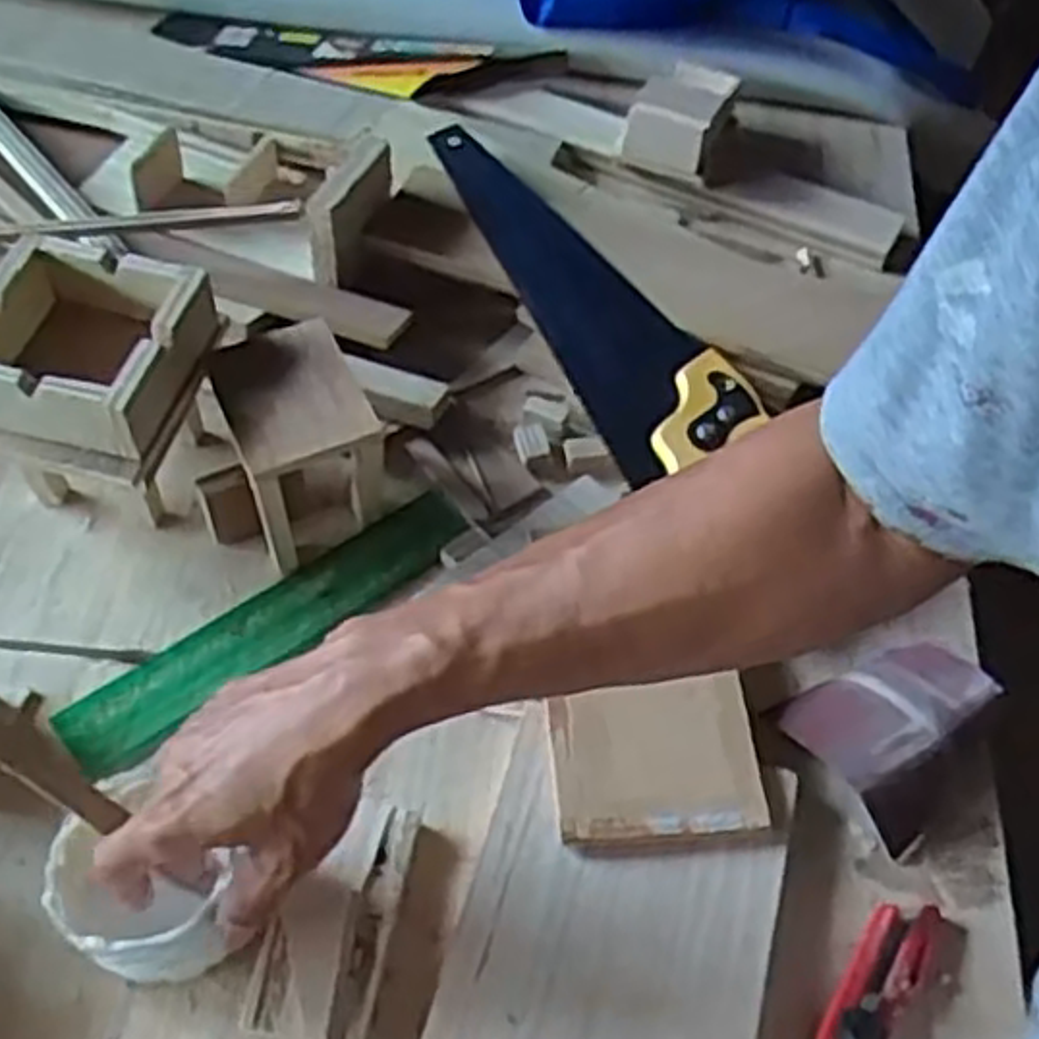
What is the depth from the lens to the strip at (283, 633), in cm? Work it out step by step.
Opposite edges: (70, 757), (462, 520)
True size parallel to the image plane ≈ 25.8 cm
Size in pixels = √((462 - 70)² + (757 - 520)²) = 458 px
Focal length ≈ 1200 px
Distance = focal length × true size / size in pixels = 1200 × 25.8 / 458 = 67.6 cm
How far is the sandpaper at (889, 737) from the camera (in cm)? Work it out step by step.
Opposite edges: (841, 807), (982, 669)
True size parallel to the image plane ≈ 10.3 cm
Size in pixels = √((982 - 841)² + (807 - 669)²) = 197 px
Distance = focal length × true size / size in pixels = 1200 × 10.3 / 197 = 62.7 cm
